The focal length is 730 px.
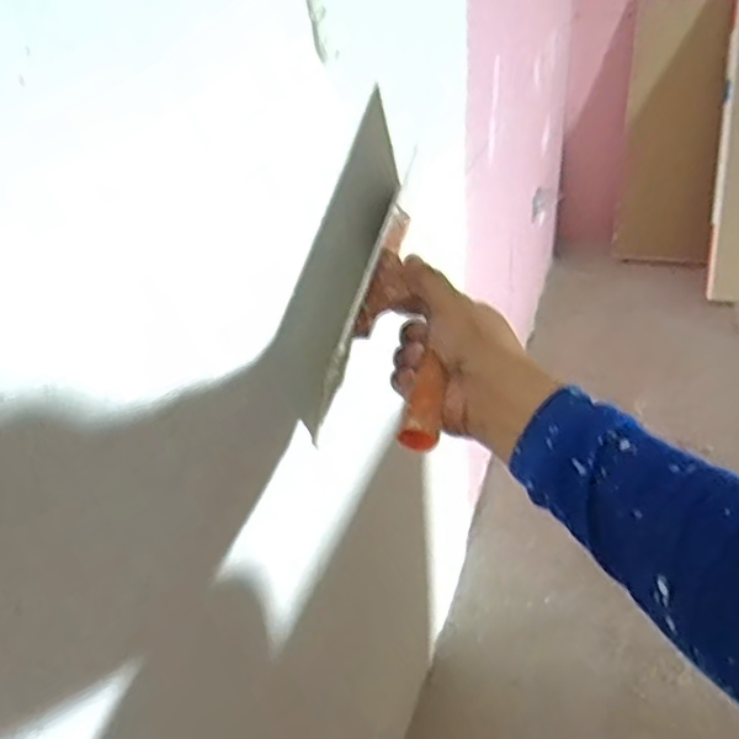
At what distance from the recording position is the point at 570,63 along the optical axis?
1845 millimetres

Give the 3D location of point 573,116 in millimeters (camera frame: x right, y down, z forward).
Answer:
(526, -654, 1891)

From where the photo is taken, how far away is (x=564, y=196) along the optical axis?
6.404 ft

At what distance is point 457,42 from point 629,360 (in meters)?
0.999

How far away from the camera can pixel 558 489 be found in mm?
401

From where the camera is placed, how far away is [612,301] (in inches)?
66.01

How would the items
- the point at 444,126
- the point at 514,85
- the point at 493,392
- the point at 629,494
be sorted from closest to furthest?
the point at 629,494 → the point at 493,392 → the point at 444,126 → the point at 514,85

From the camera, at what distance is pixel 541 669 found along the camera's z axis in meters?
0.892

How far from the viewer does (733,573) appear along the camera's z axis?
1.075 feet

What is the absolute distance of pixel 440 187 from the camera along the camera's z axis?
86.9cm

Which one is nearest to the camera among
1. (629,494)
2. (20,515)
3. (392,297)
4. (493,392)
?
(20,515)

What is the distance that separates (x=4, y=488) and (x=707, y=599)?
0.975ft

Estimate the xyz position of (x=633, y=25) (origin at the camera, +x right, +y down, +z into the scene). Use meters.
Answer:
(0.624, -0.814, 1.731)

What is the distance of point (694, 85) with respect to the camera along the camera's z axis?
1.659 metres

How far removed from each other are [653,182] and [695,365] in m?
0.496

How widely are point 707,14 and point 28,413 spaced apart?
1.778m

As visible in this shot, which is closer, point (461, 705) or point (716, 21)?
point (461, 705)

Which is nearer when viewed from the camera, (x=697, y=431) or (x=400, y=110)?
(x=400, y=110)

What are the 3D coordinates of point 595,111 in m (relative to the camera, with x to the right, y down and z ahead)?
(0.568, -0.648, 1.840)

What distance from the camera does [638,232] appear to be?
1848 millimetres

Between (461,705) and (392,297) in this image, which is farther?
(461,705)

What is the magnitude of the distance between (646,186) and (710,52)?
1.051 ft

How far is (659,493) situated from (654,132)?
1628mm
